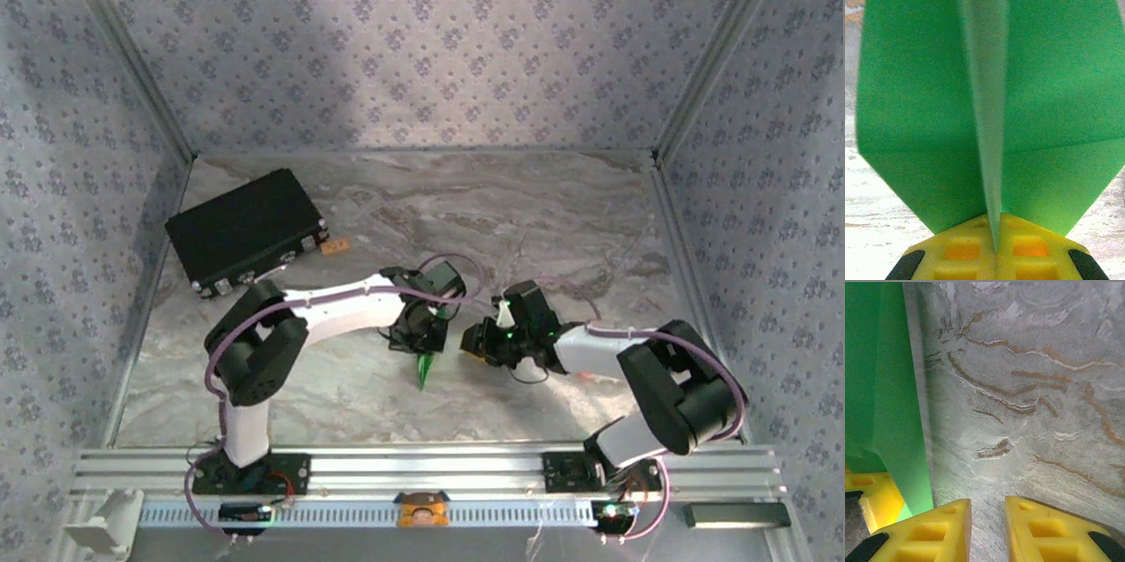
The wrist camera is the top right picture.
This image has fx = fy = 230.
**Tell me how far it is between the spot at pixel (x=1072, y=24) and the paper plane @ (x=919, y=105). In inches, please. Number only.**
2.4

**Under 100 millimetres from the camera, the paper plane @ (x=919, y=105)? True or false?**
True.

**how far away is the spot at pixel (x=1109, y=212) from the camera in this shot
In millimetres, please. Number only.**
117

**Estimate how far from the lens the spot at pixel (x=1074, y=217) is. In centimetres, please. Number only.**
10.2

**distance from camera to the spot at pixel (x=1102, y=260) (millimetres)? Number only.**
130

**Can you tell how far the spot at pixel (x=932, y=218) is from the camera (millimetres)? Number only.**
93

